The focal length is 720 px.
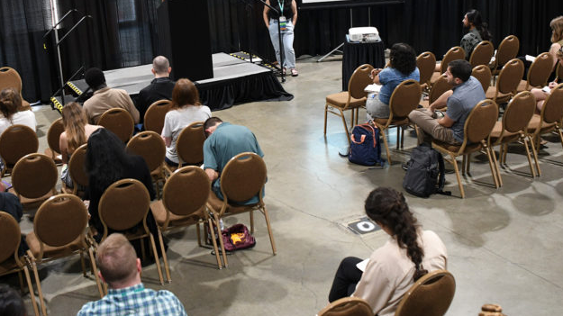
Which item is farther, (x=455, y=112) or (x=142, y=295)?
(x=455, y=112)

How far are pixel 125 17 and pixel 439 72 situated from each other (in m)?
5.11

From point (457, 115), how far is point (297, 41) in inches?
275

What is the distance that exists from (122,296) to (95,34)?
28.9ft

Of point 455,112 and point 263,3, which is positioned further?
point 263,3

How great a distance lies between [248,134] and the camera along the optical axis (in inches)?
225

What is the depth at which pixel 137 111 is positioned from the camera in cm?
779

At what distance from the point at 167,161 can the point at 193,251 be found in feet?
3.83

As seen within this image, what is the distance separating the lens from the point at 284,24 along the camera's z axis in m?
11.5

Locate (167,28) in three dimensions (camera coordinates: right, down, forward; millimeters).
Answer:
(-1513, -1728, 9674)

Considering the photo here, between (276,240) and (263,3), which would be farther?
(263,3)

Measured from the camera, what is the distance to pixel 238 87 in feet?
33.8

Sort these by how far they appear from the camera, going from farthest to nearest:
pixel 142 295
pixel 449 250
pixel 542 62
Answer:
pixel 542 62
pixel 449 250
pixel 142 295

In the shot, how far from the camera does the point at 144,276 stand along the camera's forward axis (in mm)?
5543

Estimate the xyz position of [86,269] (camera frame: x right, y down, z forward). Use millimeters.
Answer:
(-1547, 888, 5738)

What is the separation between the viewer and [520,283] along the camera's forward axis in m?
5.16

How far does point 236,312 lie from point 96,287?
1.16 metres

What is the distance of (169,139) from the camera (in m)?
6.73

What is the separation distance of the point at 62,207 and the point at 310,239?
206 centimetres

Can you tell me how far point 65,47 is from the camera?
11201mm

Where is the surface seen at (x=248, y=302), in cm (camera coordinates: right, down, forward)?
(-24, 102, 509)

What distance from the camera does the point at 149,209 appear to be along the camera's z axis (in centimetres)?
538

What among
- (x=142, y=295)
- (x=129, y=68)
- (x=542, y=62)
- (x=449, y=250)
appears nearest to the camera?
(x=142, y=295)
